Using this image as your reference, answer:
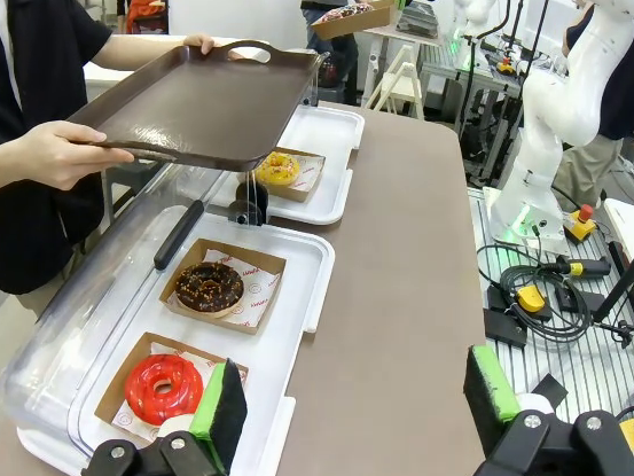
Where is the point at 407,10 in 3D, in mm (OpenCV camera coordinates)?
(521, -1306, 2111)

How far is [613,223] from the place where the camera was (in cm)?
100.2

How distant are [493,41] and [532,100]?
81.17 inches

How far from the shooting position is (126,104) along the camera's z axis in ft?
1.783

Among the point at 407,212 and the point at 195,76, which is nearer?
the point at 195,76

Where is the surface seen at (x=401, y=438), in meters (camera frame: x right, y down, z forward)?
(0.101, 0.238, 0.447)

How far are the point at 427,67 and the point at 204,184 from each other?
78.93 inches

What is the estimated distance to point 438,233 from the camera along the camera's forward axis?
734mm

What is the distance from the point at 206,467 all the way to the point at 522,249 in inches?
39.92

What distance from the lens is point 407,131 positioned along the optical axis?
1025 millimetres

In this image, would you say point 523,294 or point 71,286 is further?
point 523,294

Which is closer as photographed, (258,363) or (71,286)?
(71,286)

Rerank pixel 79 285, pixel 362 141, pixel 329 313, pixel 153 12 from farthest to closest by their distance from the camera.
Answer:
pixel 153 12 > pixel 362 141 > pixel 329 313 > pixel 79 285

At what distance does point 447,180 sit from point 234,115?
52.0 cm

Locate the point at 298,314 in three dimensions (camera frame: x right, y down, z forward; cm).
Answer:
(-2.5, 10.4, 55.8)

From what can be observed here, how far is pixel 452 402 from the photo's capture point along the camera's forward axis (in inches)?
19.20

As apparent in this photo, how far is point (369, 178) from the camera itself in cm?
84.3

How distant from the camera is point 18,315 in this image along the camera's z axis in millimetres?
1451

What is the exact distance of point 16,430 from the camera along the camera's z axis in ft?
1.232

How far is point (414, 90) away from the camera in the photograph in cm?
188.6

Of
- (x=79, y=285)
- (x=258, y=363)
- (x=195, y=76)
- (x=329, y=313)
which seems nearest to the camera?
(x=79, y=285)

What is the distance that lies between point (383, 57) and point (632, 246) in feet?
5.789
